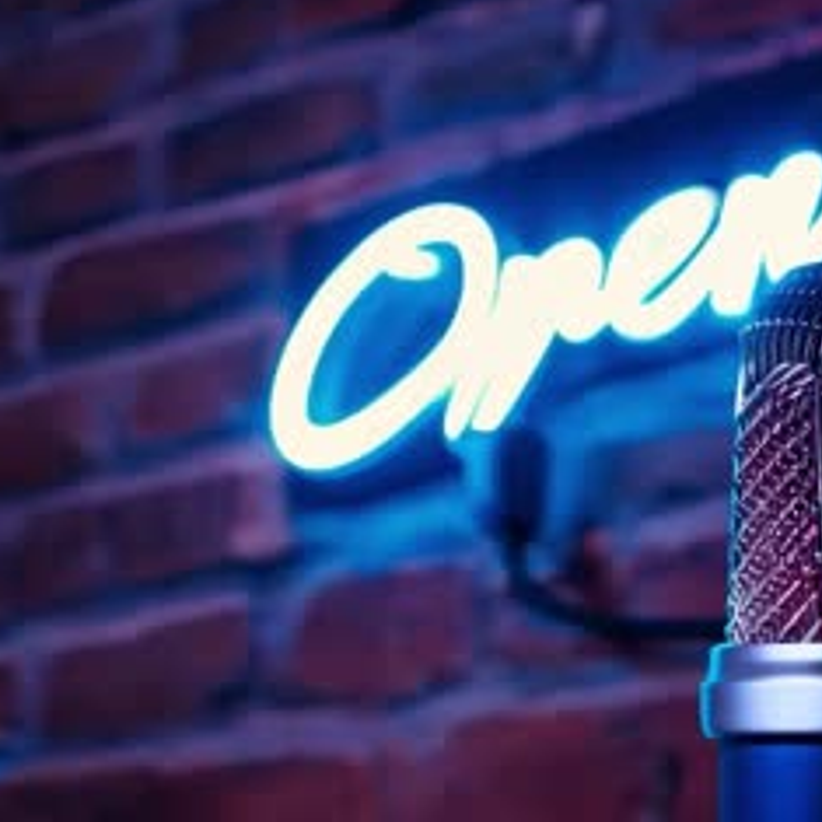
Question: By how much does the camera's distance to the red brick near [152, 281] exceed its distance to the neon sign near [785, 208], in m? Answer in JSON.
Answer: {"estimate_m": 0.42}

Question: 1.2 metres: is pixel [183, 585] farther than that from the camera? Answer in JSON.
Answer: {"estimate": true}

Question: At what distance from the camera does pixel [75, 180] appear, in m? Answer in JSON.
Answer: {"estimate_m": 2.31}

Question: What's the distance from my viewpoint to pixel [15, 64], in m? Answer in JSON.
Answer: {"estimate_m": 2.39}

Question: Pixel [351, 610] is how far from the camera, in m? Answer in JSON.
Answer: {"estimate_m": 2.05}

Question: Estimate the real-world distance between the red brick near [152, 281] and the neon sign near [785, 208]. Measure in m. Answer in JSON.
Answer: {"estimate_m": 0.65}

